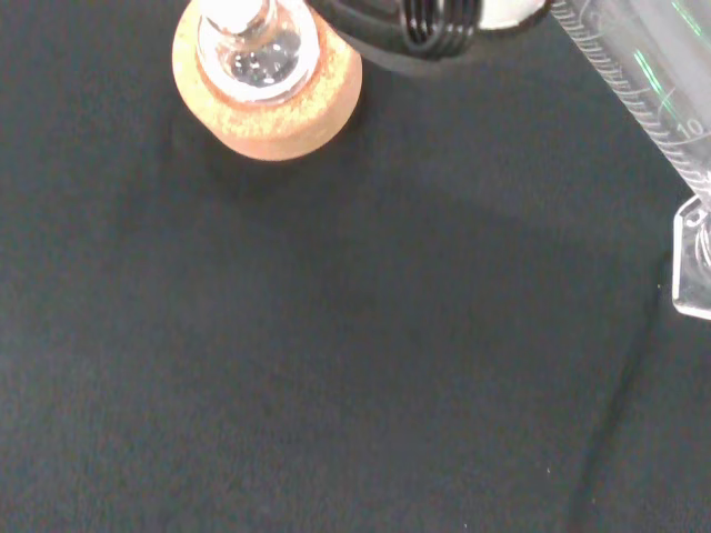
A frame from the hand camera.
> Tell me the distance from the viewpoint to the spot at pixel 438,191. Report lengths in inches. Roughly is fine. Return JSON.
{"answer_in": 12}
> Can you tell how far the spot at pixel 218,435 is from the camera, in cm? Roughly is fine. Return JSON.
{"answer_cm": 30}
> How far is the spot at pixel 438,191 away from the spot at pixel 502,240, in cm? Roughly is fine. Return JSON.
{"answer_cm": 4}
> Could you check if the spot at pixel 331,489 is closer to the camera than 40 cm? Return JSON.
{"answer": true}
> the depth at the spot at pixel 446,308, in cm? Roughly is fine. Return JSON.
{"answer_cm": 29}
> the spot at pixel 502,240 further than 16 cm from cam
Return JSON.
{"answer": true}
